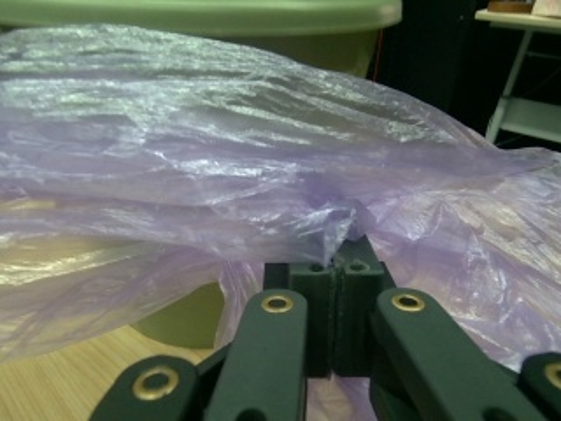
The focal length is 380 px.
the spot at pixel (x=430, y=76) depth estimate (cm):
166.4
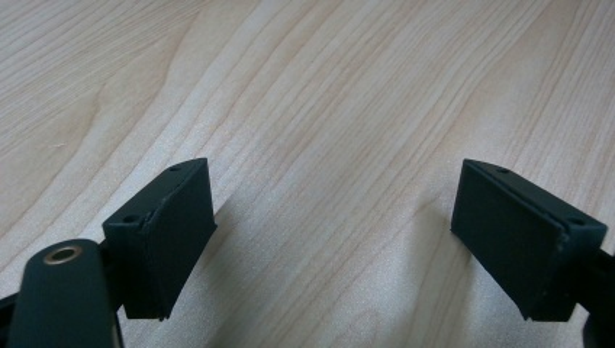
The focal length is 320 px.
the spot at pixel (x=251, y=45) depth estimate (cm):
14.1
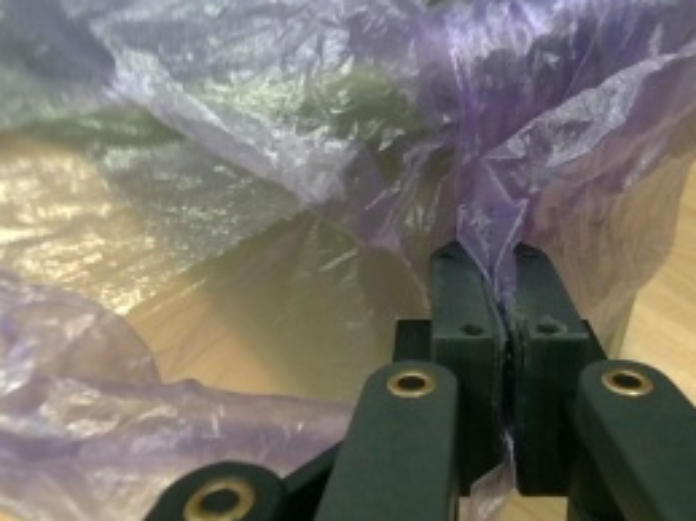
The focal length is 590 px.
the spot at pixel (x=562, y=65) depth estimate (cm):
9.6
